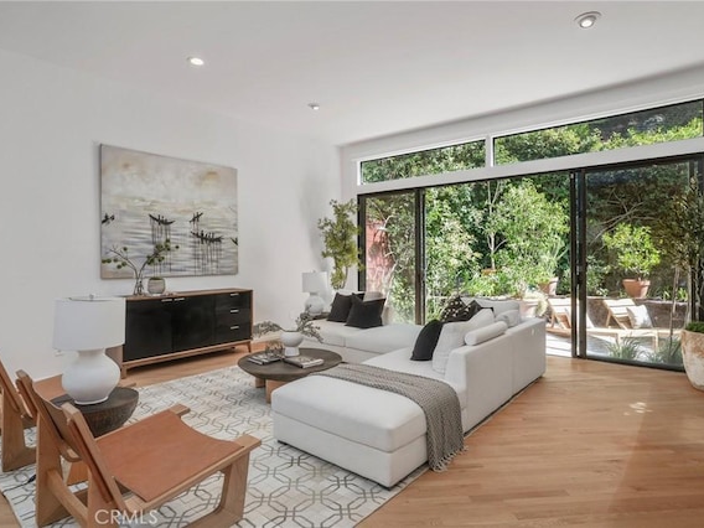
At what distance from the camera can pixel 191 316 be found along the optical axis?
500cm

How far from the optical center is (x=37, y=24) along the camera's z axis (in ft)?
11.6

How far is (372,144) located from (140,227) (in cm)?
388

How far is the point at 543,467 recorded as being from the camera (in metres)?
2.53

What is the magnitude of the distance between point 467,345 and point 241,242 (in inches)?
153

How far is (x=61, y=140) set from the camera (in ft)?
14.3

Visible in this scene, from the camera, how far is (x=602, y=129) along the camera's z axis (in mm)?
4890

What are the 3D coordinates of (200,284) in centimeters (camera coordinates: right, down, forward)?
(-201, 27, 551)

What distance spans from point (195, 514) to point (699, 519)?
99.2 inches

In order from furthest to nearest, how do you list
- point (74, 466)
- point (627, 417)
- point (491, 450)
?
point (627, 417) > point (491, 450) > point (74, 466)

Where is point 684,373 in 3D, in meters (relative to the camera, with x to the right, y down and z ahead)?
(3.62, 1.19, 4.43)

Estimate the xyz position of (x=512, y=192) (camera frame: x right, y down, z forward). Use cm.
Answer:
(225, -100, 574)

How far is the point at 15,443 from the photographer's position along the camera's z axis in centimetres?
258

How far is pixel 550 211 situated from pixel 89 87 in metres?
5.65

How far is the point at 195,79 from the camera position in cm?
459

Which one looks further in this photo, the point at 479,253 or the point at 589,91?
the point at 479,253

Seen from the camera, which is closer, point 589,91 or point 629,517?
point 629,517

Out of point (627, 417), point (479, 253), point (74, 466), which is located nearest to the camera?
point (74, 466)

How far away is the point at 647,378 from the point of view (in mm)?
4272

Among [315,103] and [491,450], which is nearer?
[491,450]

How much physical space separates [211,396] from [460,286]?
3.92m

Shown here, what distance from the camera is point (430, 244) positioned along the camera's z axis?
6.54 meters

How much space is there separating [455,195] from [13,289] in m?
5.48
